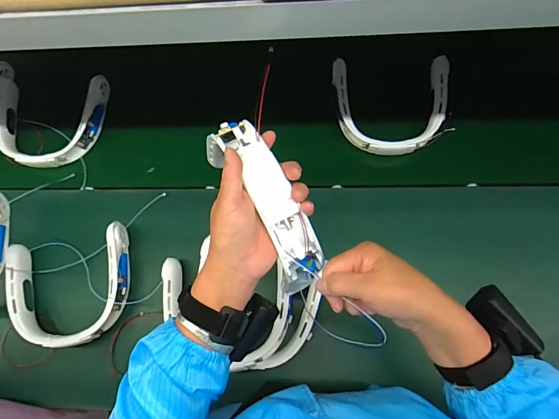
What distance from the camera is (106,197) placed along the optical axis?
2.686 ft

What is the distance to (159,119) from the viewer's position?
2.680ft

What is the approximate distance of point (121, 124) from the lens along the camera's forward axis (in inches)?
32.37

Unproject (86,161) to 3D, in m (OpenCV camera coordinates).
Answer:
(-0.416, -0.104, 0.823)

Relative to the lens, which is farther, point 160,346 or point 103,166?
point 103,166

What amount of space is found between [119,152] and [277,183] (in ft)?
1.852

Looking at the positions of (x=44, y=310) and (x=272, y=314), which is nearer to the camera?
(x=272, y=314)

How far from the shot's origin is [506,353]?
36.1cm

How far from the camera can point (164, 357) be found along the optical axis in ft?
1.175

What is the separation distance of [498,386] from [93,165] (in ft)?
2.646

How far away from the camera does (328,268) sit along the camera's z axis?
38.1 cm

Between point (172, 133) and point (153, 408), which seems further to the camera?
point (172, 133)

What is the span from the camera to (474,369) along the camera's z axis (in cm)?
35.2

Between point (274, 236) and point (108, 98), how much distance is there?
639mm

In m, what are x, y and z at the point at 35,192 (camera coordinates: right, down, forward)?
(-0.504, -0.036, 0.790)

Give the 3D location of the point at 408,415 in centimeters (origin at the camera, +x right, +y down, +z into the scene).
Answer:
(11.3, 18.1, 33.6)

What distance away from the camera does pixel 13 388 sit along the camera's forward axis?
2.408 feet

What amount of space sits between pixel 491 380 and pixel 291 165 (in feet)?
0.901

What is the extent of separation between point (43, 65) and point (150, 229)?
458mm

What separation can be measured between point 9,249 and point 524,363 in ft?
2.684

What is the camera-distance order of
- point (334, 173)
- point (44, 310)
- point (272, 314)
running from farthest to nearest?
point (334, 173), point (44, 310), point (272, 314)

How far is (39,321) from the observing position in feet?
2.381

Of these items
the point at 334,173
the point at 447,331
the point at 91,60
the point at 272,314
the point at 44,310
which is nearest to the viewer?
the point at 447,331
